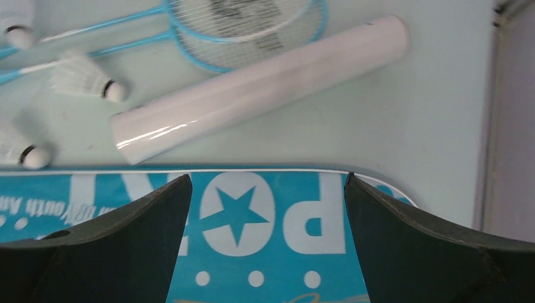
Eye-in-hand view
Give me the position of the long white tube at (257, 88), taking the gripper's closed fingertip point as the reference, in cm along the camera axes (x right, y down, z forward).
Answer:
(-1.4, -9.5, 18.9)
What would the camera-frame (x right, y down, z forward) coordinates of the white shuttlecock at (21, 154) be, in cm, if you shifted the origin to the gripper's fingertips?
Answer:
(-29.9, -1.4, 17.6)
